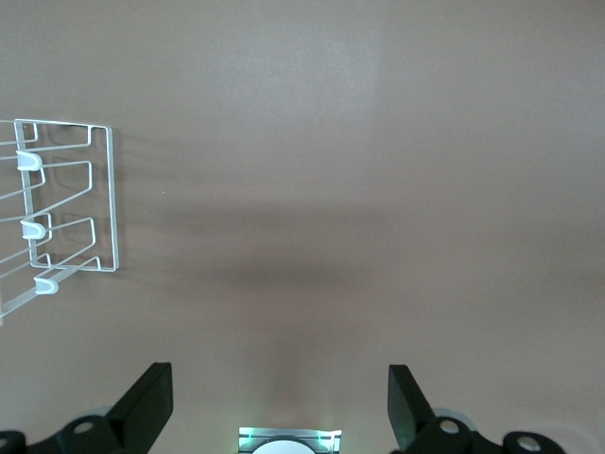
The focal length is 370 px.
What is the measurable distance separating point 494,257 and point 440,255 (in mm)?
94

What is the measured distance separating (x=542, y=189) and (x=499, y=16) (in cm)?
26.6

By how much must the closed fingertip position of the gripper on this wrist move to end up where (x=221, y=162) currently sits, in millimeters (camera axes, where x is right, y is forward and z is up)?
(-116, 390, 166)

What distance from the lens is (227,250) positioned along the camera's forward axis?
1.951 ft

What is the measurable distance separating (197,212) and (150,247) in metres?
0.10

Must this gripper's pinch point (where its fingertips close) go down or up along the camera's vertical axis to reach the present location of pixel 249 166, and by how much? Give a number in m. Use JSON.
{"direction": "up", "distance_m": 0.160}

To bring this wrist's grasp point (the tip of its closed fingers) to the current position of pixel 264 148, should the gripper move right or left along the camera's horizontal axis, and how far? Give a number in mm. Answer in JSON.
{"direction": "left", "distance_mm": 52}

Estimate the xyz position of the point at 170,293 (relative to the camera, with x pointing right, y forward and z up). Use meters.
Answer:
(-0.227, 0.614, -0.105)

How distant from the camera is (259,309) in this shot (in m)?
0.63

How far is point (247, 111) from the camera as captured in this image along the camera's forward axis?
0.53 m

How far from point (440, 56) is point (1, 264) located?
0.75 metres

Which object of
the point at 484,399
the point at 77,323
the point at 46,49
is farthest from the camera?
the point at 484,399

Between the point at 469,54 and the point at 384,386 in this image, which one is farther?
the point at 384,386

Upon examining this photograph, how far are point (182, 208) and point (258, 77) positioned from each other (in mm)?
229

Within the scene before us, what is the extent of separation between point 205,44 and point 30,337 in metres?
0.57

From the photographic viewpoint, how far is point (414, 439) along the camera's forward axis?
10.1cm

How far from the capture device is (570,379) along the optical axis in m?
0.69

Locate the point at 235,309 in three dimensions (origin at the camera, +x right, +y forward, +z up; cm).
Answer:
(-11.9, 62.5, -13.4)

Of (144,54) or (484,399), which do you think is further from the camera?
(484,399)

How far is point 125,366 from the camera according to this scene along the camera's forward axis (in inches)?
25.71

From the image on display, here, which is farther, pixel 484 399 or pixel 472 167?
pixel 484 399

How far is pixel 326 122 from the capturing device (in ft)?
1.78

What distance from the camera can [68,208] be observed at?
567 millimetres

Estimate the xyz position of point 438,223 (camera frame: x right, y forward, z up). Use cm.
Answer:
(21.4, 59.1, 1.2)

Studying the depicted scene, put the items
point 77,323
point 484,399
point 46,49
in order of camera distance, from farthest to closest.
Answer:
point 484,399 → point 77,323 → point 46,49

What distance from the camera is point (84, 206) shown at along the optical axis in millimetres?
567

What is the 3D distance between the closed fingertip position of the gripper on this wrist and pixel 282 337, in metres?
0.49
